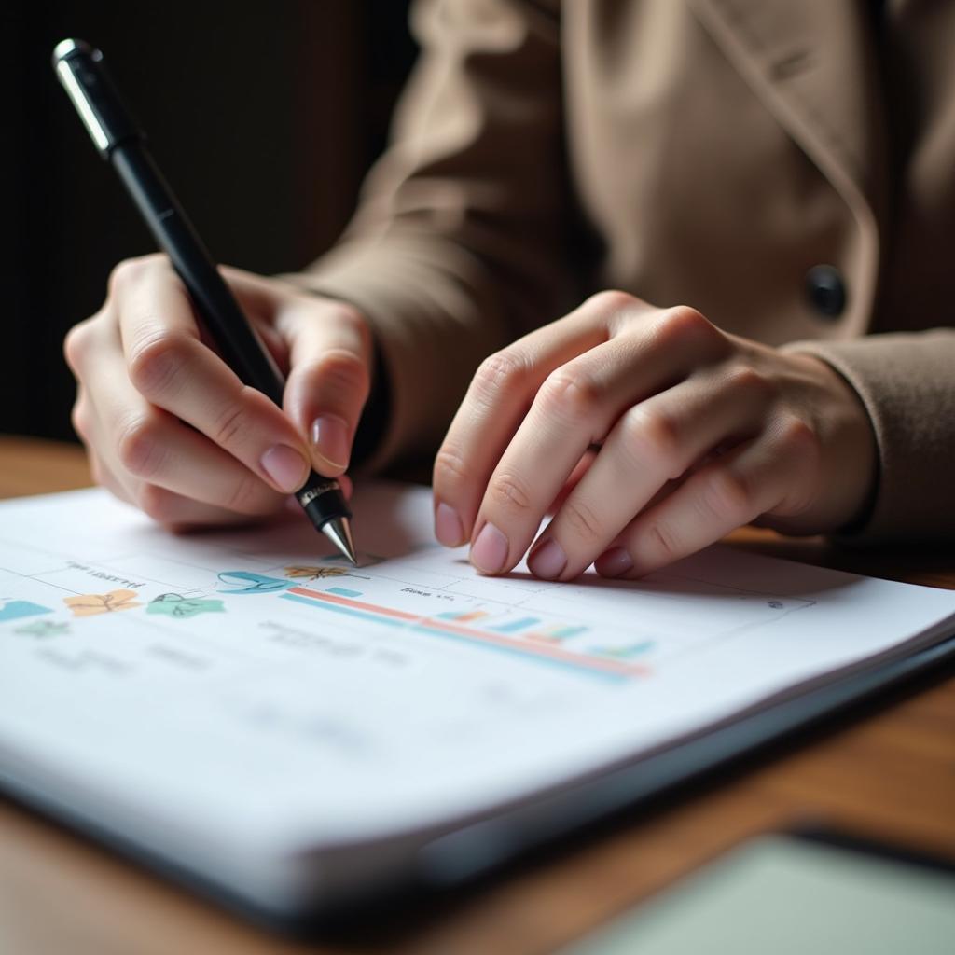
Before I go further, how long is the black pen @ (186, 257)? Estimated 13.8 cm.
